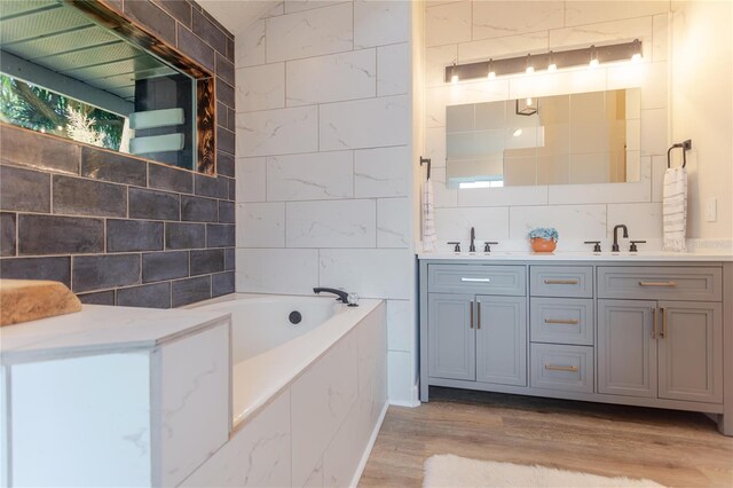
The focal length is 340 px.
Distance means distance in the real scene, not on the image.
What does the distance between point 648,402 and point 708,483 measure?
0.44 metres

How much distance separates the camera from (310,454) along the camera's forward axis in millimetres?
993

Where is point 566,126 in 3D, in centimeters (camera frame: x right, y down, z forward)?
(139, -82, 236)

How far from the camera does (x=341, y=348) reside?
1.26 meters

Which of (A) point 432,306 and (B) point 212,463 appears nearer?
(B) point 212,463

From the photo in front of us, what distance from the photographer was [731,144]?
1.79m

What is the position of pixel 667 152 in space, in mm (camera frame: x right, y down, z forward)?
(1967, -596, 2213)

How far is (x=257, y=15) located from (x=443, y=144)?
1.54 metres

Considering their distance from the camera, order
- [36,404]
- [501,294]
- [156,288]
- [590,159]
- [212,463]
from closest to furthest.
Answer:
[36,404] → [212,463] → [156,288] → [501,294] → [590,159]

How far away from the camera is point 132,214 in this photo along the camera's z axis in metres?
1.52

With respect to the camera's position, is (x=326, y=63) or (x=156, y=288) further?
(x=326, y=63)

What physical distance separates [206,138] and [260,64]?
633 millimetres

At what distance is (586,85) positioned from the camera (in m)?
2.34

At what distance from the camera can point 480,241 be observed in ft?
8.11

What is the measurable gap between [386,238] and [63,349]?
5.39 ft

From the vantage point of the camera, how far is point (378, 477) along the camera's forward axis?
4.60 ft

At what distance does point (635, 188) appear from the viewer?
226 cm

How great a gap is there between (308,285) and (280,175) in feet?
2.44

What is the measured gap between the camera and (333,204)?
6.94 feet

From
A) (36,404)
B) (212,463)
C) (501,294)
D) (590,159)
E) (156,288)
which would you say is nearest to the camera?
(36,404)

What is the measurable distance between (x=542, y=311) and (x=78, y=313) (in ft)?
6.54

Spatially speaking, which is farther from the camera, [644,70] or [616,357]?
[644,70]

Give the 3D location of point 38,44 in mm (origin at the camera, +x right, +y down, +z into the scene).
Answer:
(-1205, -734, 1242)
